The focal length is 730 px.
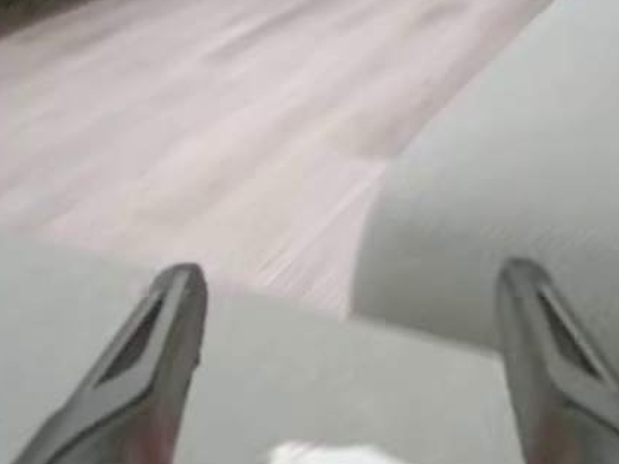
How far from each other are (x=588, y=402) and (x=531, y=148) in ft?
1.502

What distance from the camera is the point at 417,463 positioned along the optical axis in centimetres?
27.0

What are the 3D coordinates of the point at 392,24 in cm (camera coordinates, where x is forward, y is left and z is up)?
(190.3, -21.9, 54.8)

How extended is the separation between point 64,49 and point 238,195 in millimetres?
1127

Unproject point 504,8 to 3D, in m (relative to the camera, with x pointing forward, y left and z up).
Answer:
(1.889, -0.514, 0.591)

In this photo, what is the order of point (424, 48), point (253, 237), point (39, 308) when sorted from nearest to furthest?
1. point (39, 308)
2. point (253, 237)
3. point (424, 48)

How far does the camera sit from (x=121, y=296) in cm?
40.6

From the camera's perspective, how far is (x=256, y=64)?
1.784 metres

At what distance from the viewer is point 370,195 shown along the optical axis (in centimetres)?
118.3

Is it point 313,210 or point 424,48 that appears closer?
point 313,210

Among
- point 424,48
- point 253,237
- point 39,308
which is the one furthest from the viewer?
point 424,48

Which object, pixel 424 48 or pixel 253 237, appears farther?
pixel 424 48

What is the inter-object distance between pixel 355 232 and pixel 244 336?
74.6cm

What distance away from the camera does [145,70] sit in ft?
6.077

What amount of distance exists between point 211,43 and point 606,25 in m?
1.428

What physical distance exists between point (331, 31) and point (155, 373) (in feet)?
6.229

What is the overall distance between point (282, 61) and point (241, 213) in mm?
705

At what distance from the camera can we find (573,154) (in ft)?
1.625

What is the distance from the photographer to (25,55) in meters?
2.090

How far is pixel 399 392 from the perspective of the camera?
12.23 inches

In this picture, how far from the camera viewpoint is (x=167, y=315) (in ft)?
0.319

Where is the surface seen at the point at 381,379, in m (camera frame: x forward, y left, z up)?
(0.320, -0.032, -0.065)
